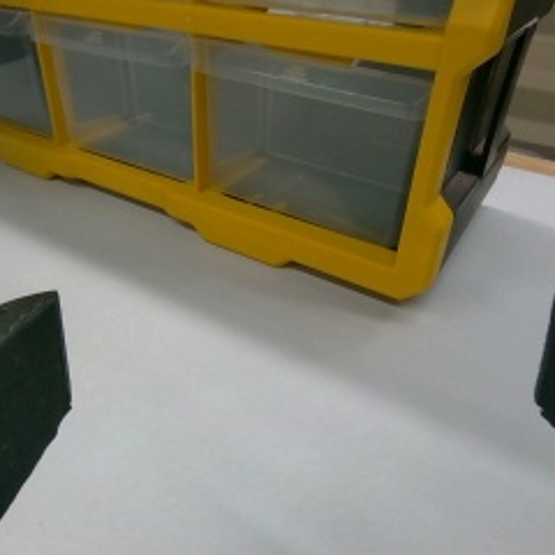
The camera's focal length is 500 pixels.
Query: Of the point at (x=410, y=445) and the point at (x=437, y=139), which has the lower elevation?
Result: The point at (x=410, y=445) is lower.
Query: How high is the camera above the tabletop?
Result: The camera is at 0.147 metres.
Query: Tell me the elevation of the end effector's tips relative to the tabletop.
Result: The tips are 0.078 metres up.
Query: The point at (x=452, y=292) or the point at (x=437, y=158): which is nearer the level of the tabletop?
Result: It's the point at (x=452, y=292).
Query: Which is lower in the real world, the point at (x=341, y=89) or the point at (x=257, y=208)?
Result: The point at (x=257, y=208) is lower.
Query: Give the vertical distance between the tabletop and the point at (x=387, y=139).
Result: It's 0.074 metres up.
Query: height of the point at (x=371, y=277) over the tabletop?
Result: It's 0.015 metres up.
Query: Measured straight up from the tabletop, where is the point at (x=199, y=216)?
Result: It's 0.015 metres up.
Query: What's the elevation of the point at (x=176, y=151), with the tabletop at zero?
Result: Its height is 0.041 metres.
